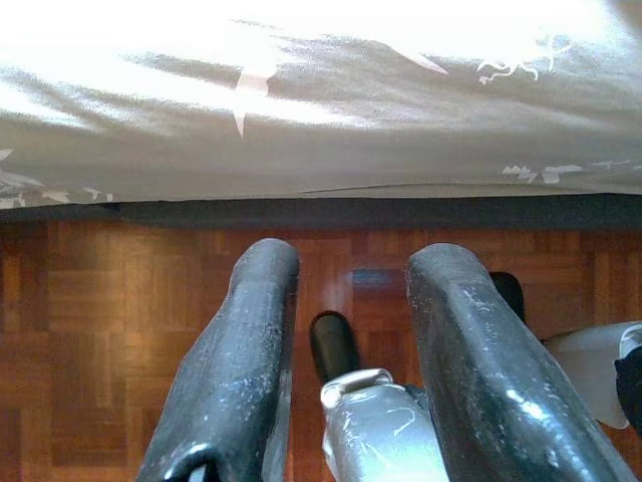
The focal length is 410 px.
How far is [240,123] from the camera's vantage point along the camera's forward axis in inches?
10.09

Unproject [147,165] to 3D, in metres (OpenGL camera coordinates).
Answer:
(-0.134, 0.058, -0.299)

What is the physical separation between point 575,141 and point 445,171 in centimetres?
9.0

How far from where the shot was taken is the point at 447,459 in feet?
0.243

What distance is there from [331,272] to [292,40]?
0.502 m

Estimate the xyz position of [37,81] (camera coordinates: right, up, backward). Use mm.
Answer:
(-175, 98, -239)

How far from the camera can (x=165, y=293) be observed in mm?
708

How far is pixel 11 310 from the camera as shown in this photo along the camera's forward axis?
0.720 meters

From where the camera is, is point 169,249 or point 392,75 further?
point 169,249

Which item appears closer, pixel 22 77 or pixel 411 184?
pixel 22 77

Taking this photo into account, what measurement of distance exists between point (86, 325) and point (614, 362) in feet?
2.543

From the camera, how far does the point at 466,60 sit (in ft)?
0.775

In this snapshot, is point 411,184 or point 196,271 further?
point 196,271

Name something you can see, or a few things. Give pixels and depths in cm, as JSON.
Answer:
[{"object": "wooden floor", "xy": [101, 302], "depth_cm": 71.3}]

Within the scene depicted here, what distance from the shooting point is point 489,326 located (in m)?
0.064

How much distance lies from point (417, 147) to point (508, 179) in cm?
12.2

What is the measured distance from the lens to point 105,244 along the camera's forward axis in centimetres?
71.0

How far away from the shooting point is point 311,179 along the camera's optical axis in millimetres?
332
